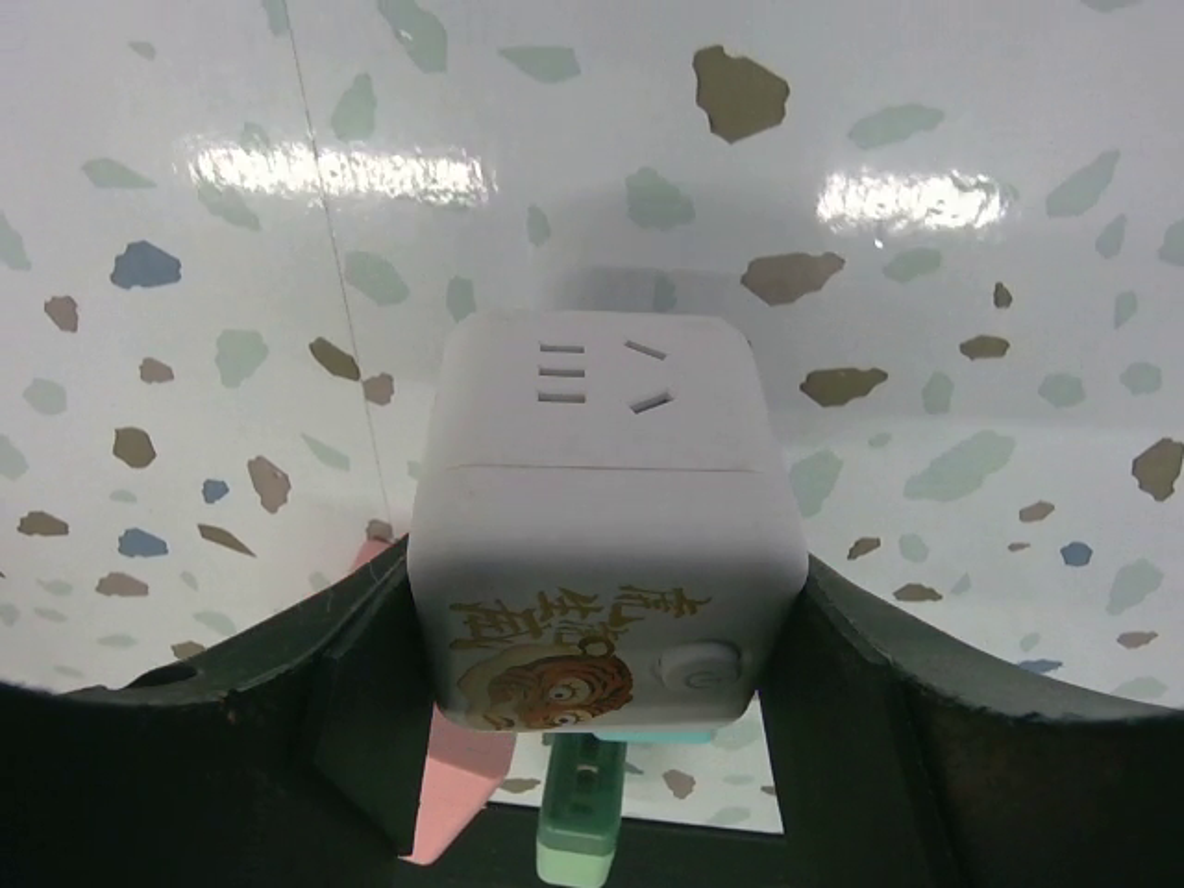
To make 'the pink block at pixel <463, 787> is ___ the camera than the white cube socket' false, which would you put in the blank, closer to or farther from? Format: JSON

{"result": "closer to"}

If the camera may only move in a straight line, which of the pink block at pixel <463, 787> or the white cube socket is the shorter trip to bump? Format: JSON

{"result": "the white cube socket"}

